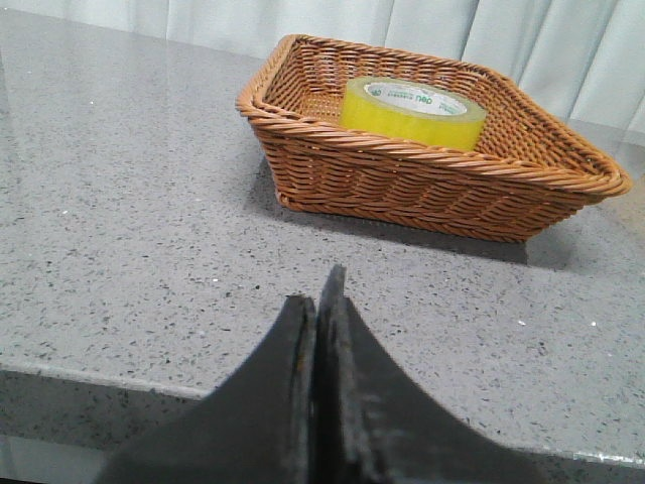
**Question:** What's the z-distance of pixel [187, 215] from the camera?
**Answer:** It's about 0.295 m away.

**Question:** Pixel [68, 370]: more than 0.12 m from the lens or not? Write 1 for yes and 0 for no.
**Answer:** 1

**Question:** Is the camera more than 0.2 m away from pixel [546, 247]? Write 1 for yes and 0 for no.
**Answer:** 1

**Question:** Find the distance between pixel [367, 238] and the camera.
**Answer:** It's about 0.310 m away.

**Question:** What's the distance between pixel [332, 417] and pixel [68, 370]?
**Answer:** 0.140 m or so.

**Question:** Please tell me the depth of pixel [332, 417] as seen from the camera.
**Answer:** Depth: 0.082 m.

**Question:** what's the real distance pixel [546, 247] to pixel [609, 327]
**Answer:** I get 0.084 m.

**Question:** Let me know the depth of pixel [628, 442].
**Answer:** That's 0.201 m.

